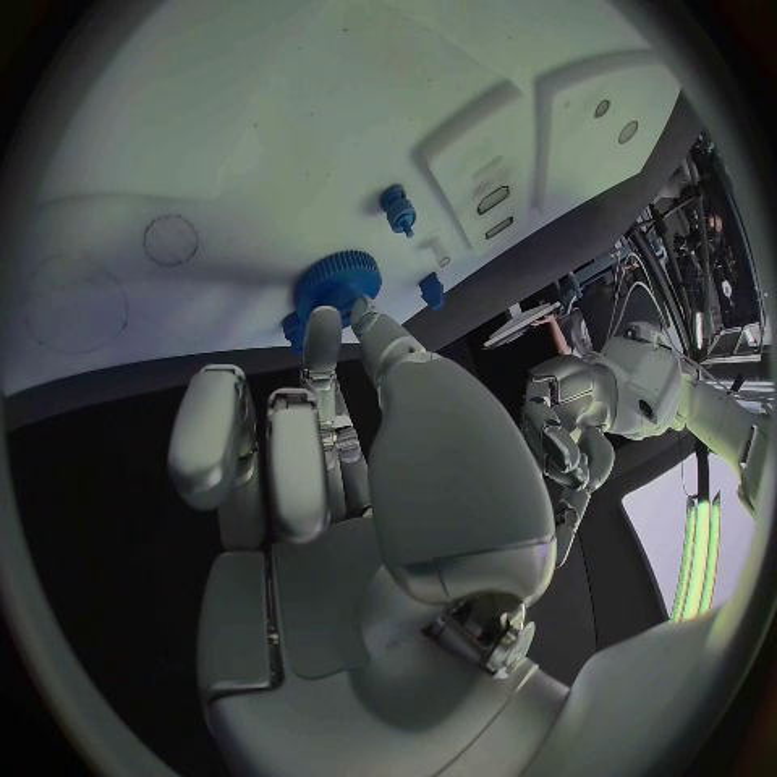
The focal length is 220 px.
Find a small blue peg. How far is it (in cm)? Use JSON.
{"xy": [395, 201], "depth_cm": 8.9}
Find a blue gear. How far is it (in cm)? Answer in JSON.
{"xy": [337, 290], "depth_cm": 12.5}
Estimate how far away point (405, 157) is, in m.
0.07
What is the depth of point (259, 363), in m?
0.20
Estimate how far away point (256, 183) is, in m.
0.06
